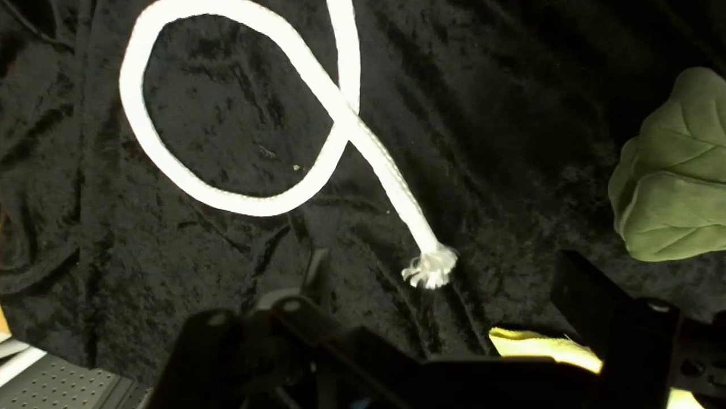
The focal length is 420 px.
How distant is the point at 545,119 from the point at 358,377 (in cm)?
21.6

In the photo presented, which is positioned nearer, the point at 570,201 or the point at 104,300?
the point at 570,201

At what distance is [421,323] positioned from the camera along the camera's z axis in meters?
0.327

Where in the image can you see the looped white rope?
(345,121)

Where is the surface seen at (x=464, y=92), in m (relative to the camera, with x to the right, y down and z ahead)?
(0.060, -0.069, 0.251)

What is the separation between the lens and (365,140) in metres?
0.265

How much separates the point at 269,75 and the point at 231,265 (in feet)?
0.522

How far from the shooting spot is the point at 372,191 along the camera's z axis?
291 millimetres

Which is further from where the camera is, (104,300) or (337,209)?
(104,300)

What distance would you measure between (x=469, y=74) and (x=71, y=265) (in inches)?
14.88

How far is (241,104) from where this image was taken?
11.27 inches

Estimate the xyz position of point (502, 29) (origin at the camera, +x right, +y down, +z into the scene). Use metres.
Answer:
(0.077, -0.099, 0.233)

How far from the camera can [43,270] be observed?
0.385 metres

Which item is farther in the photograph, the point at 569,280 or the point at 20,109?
the point at 20,109

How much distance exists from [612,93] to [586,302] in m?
0.153

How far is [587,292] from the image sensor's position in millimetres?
135

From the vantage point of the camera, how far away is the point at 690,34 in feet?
0.710

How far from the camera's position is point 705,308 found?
0.914 feet
